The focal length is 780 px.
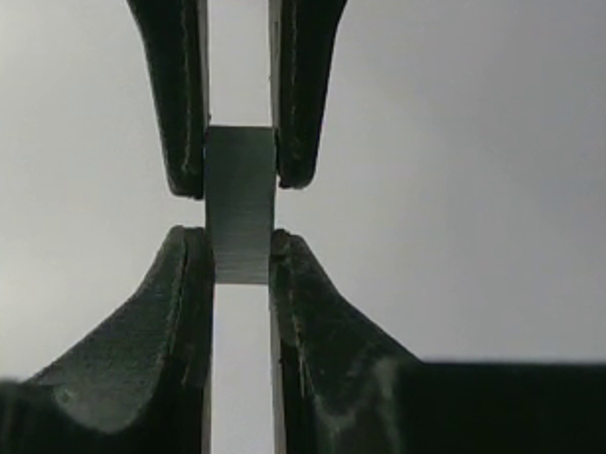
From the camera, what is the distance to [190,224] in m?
0.72

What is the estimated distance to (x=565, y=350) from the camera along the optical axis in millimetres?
640

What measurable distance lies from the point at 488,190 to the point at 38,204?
0.45 metres

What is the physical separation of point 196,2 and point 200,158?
0.03 meters

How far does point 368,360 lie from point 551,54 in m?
0.61

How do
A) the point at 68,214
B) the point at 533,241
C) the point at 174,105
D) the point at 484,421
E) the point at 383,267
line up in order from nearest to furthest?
the point at 484,421
the point at 174,105
the point at 533,241
the point at 383,267
the point at 68,214

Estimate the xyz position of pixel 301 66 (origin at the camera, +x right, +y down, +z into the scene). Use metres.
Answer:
(0.000, -0.028, 0.133)

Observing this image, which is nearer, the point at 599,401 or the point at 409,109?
the point at 599,401

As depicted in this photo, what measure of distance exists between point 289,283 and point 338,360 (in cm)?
2.9

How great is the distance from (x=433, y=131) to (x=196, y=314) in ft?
1.94

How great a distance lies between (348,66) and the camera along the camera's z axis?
0.70 m

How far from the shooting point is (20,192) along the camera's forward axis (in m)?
0.80

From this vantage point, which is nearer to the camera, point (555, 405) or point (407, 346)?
point (555, 405)

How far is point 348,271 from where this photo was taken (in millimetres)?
701

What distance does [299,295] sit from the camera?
10.8cm

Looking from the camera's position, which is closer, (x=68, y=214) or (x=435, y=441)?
(x=435, y=441)

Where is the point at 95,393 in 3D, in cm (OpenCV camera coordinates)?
(-2.0, 1.6, 7.5)

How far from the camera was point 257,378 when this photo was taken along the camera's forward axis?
2.387 ft

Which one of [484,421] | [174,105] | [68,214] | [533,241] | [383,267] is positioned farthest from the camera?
[68,214]

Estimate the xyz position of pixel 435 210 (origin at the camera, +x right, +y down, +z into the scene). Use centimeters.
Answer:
(11.2, -1.5, 67.3)

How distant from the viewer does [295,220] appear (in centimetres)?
71.8

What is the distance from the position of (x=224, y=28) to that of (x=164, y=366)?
26.96 inches

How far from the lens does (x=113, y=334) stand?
9.3 centimetres
